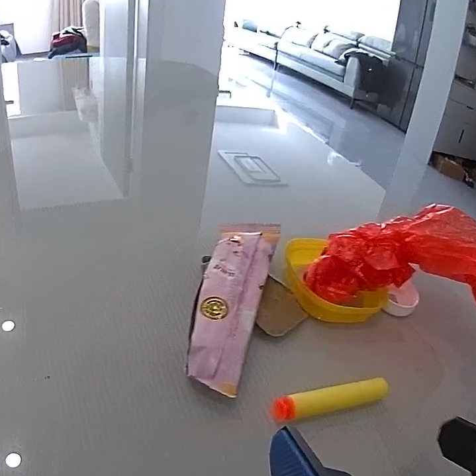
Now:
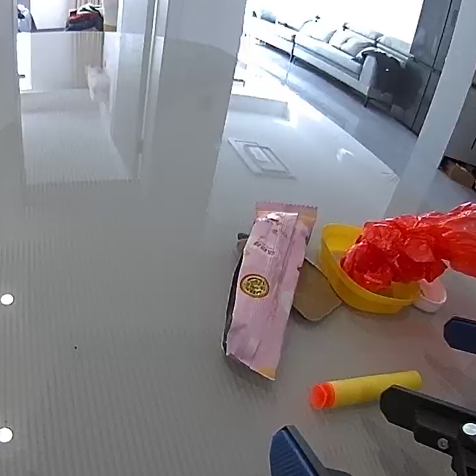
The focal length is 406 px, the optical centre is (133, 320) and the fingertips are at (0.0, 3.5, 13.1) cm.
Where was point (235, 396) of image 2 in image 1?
[199, 414]
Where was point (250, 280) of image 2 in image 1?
[209, 303]
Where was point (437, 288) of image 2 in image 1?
[408, 292]
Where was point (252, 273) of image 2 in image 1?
[212, 296]
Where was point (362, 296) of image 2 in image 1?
[326, 308]
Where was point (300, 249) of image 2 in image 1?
[262, 267]
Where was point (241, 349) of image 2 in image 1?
[202, 370]
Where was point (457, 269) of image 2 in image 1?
[427, 271]
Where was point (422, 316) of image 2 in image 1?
[394, 321]
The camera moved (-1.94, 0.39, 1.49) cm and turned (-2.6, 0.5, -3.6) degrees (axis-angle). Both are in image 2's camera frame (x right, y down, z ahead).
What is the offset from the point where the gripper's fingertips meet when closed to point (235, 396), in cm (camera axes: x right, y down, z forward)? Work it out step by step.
Same point in image 1: (199, 414)
Lens distortion: small
With the camera's turn undone = (199, 414) rotated by (2.6, -0.5, 3.6) degrees = (189, 398)
Shift in x = 189 − 235 = -46 px
Pixels from centre = 189 − 133 = 56 px
Depth = (focal length × move right − pixels from centre × move ahead) ÷ shift = (406 × (-1.94) − 56 × 1.49) ÷ (-46) = (-787.64 − 83.44) ÷ (-46) = -871.08 ÷ (-46) = 18.9 cm
Right of the camera ≈ 4.9 cm
Down from the camera ≈ 3.7 cm
From the fingertips = (right, down, depth) − fingertips = (4.9, 3.7, 18.9) − (0.0, 3.5, 13.1) = (4.9, 0.2, 5.8) cm
If I closed now, would that point be between the fingertips? no
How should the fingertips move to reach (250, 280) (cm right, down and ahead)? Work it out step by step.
Same point in image 1: (209, 303)
Lens distortion: small
With the camera's turn undone = (209, 303) rotated by (2.6, -0.5, 3.6) degrees = (207, 289)
Shift in x = 207 − 250 = -43 px
Pixels from centre = 207 − 133 = 74 px
Depth = (focal length × move right − pixels from centre × move ahead) ÷ shift = (406 × (-1.94) − 74 × 1.49) ÷ (-43) = (-787.64 − 110.26) ÷ (-43) = -897.9 ÷ (-43) = 20.9 cm
Right of the camera ≈ 6.2 cm
Down from the camera ≈ -2.2 cm
From the fingertips = (right, down, depth) − fingertips = (6.2, -2.2, 20.9) − (0.0, 3.5, 13.1) = (6.2, -5.7, 7.8) cm
If I closed now, would that point be between the fingertips? no
